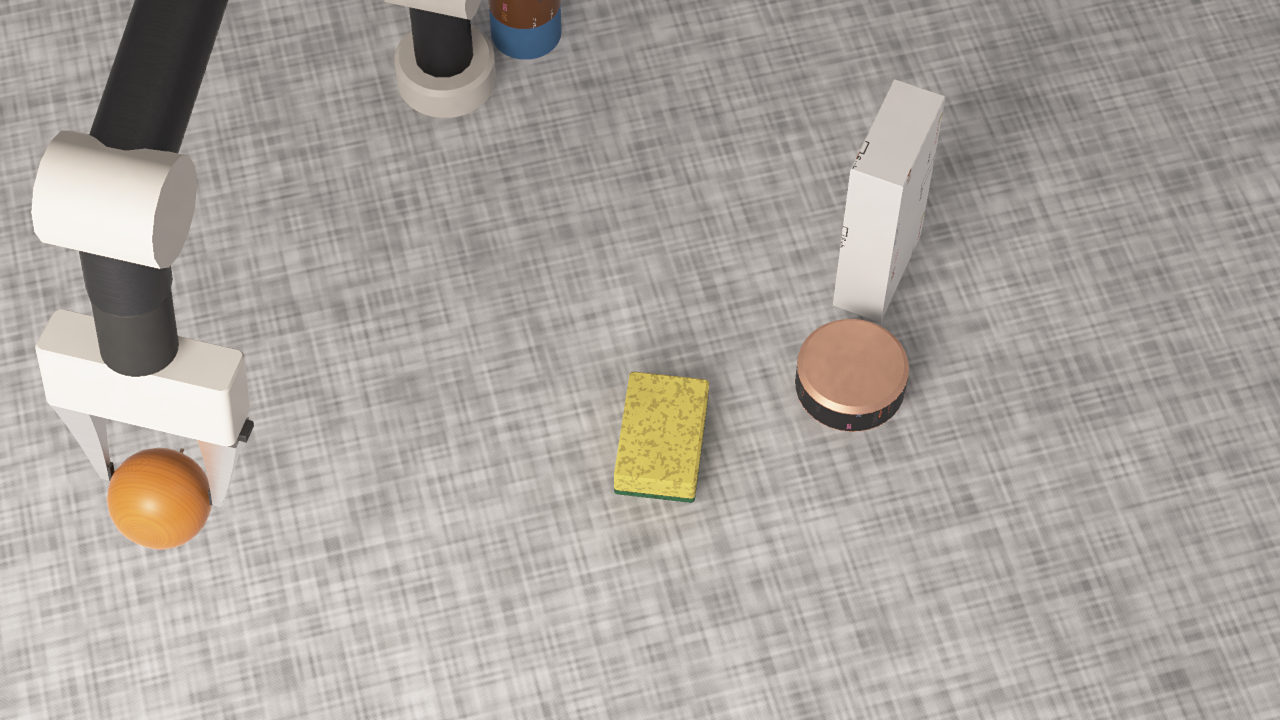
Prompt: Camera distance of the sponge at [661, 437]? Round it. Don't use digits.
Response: six feet

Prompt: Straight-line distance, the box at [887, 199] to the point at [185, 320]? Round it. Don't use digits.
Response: two feet

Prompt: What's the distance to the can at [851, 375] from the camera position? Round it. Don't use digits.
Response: six feet

